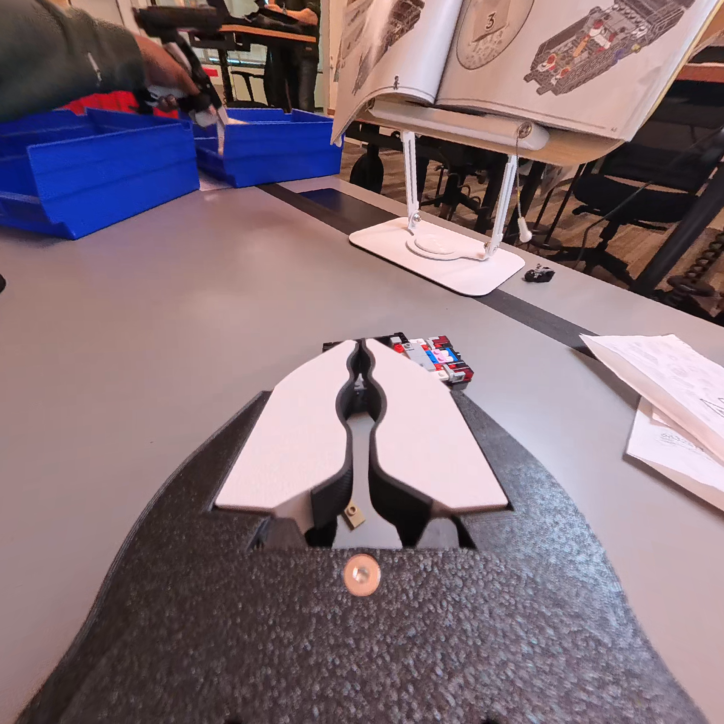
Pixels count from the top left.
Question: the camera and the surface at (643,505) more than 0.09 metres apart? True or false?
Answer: True

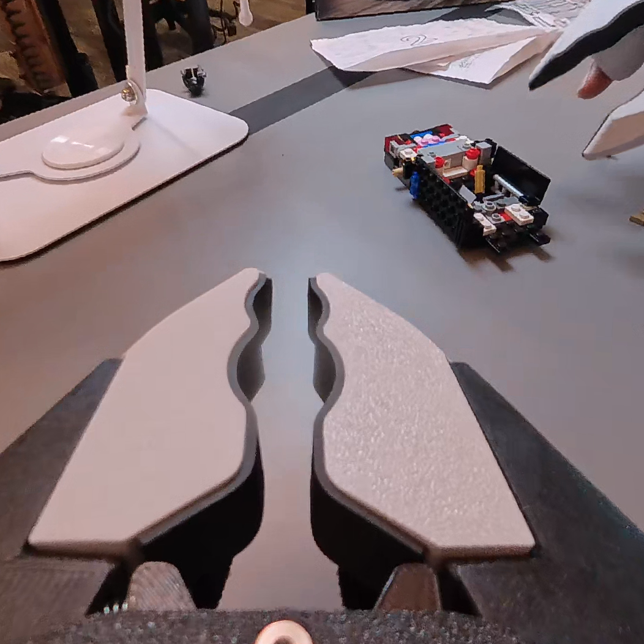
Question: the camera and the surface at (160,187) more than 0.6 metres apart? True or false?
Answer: False

